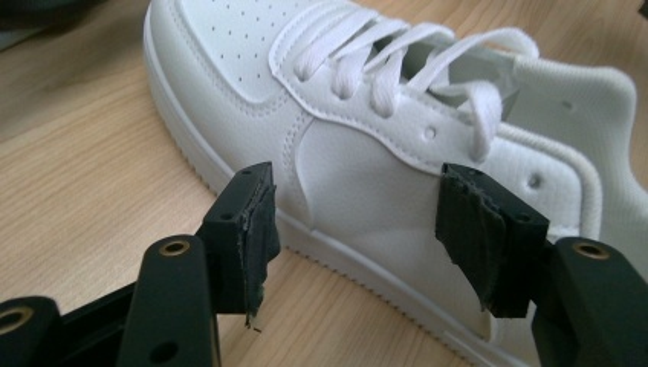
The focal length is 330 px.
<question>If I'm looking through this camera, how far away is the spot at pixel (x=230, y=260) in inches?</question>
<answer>2.9</answer>
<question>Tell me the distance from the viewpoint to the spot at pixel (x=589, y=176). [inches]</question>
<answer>3.4</answer>
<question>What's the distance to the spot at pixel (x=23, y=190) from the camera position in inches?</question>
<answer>5.5</answer>
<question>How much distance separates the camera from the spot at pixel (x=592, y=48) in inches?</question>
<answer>12.3</answer>
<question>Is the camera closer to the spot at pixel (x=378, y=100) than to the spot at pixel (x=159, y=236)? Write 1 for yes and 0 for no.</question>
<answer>1</answer>
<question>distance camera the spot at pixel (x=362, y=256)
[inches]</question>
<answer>5.3</answer>
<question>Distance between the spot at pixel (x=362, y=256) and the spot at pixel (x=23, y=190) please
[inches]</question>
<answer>5.7</answer>
